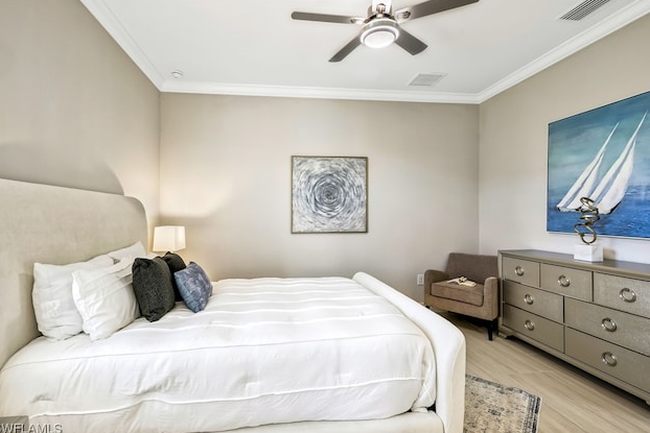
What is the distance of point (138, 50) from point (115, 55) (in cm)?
31

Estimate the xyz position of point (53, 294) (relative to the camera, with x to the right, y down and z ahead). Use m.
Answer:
(-1.29, 0.37, 1.44)

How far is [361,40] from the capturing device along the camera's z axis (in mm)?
2021

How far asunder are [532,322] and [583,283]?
2.08ft

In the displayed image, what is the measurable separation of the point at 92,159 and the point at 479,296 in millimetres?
3538

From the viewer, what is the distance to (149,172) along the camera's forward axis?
10.3 feet

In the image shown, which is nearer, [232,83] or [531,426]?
[531,426]

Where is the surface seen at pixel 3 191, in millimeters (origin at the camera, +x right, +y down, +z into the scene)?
(-1386, -107, 1306)

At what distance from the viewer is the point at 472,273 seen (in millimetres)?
3550

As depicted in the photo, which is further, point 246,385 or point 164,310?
point 164,310

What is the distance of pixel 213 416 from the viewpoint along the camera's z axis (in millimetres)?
1313

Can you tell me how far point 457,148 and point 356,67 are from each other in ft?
5.68

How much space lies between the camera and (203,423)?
1314 mm

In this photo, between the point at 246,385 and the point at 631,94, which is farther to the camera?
the point at 631,94

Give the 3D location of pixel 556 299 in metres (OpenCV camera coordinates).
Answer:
(1.87, 0.68, 2.45)

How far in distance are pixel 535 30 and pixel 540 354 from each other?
277 cm

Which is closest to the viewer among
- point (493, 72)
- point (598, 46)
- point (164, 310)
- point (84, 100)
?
point (164, 310)

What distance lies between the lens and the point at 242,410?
4.36ft

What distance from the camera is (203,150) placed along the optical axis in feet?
11.4

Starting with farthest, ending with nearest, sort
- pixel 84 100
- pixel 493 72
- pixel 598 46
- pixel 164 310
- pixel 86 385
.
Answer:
pixel 493 72, pixel 598 46, pixel 84 100, pixel 164 310, pixel 86 385

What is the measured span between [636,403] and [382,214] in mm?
2553

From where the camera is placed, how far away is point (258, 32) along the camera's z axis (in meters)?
2.51

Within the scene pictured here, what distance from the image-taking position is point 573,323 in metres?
2.31
